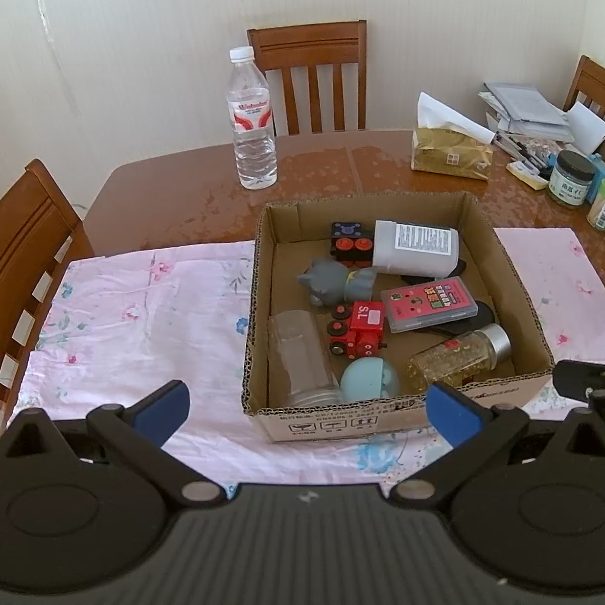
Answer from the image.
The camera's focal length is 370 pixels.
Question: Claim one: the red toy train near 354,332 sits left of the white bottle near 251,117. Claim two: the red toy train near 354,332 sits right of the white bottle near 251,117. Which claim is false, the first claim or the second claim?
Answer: the first claim

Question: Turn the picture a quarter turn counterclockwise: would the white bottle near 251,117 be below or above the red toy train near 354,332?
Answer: below

